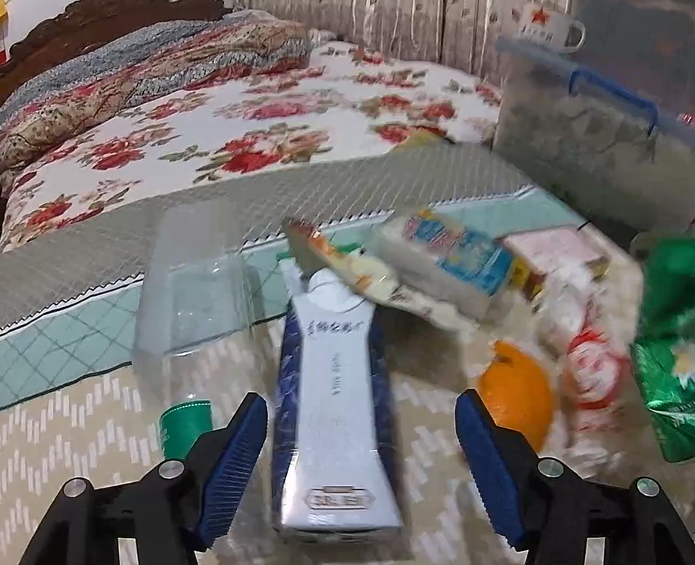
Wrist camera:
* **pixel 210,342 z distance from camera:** 21 cm
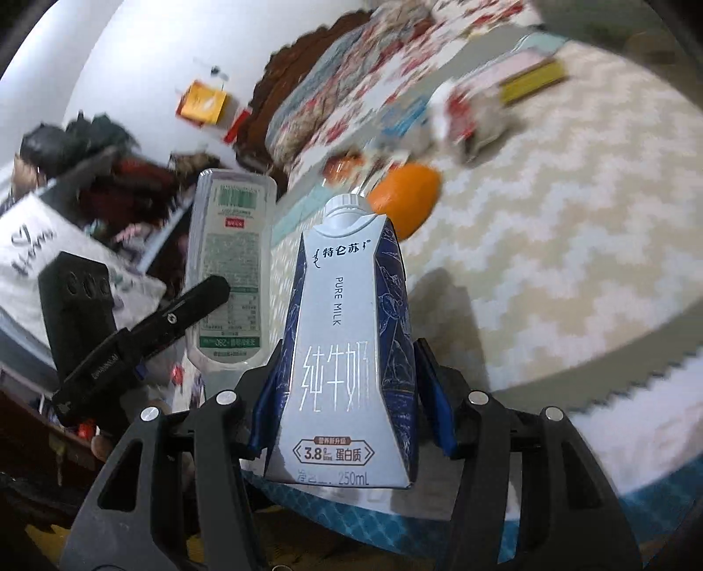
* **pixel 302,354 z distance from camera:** 9 cm
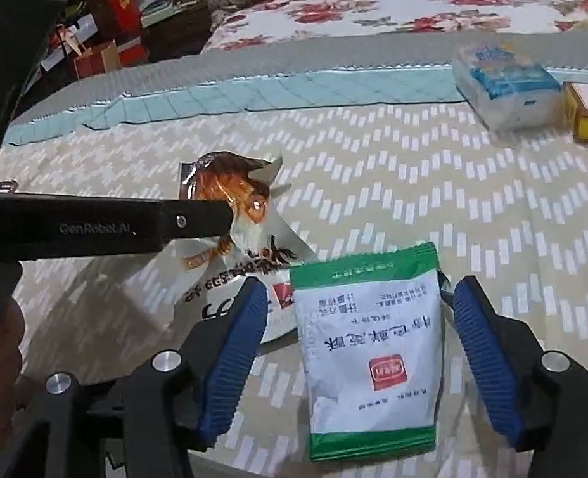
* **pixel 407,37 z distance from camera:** 43 cm
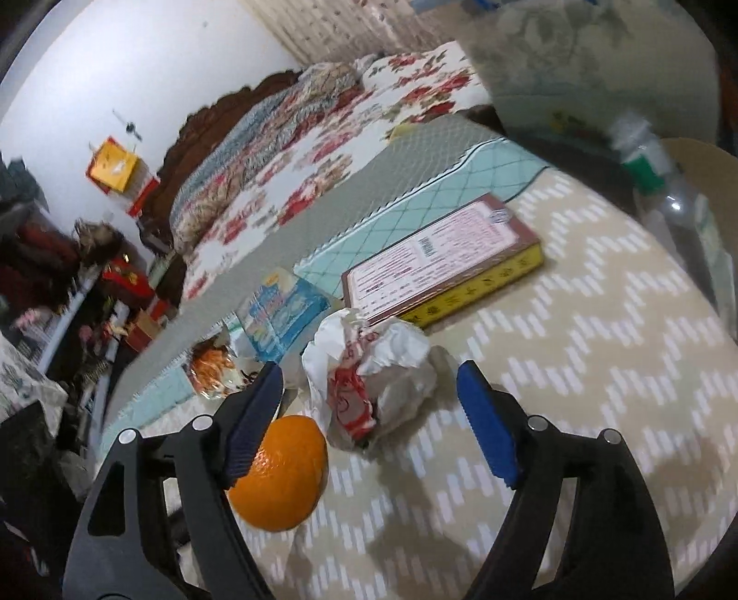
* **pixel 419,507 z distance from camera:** 11 cm
